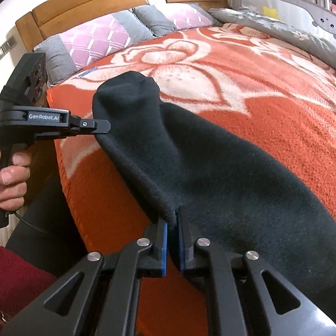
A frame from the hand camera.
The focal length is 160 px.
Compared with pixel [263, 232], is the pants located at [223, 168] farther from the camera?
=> Yes
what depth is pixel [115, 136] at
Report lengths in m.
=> I'd estimate 0.193 meters.
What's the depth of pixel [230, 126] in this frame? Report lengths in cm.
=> About 22.1 centimeters from the camera.
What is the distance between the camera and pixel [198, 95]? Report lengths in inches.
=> Roughly 11.0 inches from the viewpoint.
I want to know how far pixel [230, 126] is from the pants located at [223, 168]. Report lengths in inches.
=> Just about 4.0 inches.
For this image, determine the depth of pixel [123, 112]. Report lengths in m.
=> The depth is 0.207 meters.
